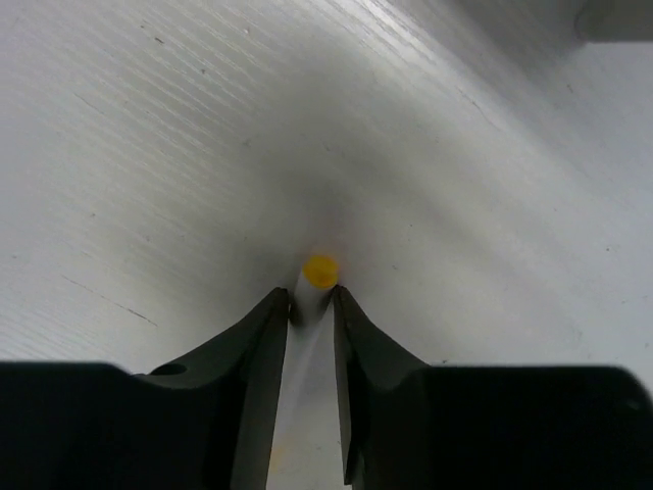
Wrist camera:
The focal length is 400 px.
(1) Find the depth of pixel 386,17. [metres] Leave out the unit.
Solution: 0.108
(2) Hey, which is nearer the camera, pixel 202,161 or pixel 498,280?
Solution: pixel 202,161
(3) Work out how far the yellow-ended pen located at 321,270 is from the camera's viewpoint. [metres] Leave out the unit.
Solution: 0.141
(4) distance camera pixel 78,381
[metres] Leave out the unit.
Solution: 0.033
